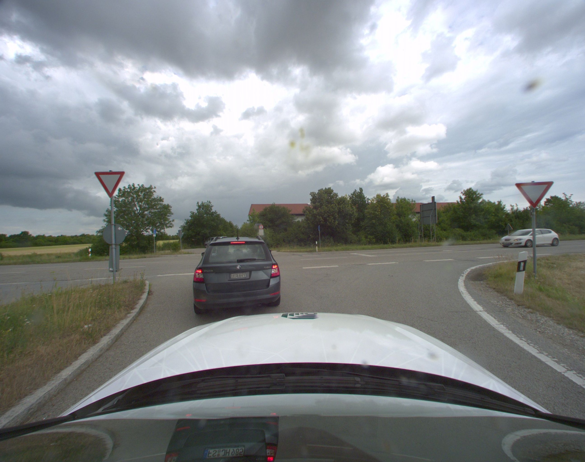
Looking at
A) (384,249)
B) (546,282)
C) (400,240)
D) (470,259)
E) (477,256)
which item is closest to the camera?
(546,282)

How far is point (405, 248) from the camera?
21.5m

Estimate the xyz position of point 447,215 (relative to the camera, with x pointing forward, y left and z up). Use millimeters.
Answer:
(38541, -26538, 2375)

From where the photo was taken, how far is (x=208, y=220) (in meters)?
41.4

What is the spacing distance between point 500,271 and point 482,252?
9.34 metres

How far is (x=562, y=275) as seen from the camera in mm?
6651

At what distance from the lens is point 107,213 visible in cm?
2521

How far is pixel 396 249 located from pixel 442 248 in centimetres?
370

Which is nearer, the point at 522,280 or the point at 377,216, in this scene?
the point at 522,280

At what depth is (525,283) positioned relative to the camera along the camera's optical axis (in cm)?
534

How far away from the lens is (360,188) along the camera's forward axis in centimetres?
3965

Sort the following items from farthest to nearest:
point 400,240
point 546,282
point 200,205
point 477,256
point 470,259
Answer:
point 200,205
point 400,240
point 477,256
point 470,259
point 546,282

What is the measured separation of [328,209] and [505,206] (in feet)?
102

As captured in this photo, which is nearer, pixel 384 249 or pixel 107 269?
pixel 107 269

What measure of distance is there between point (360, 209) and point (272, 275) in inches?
1458

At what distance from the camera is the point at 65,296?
4.93 meters

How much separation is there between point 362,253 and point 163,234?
2431cm

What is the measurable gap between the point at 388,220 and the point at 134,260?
30.5m

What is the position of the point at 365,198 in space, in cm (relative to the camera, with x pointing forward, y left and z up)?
(3733, -1171, 532)

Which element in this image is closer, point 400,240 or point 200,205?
point 400,240

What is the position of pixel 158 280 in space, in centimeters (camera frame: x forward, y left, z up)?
(766, 485, -177)

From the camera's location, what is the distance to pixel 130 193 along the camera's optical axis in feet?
84.9

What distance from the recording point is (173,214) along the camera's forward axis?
29.7 metres
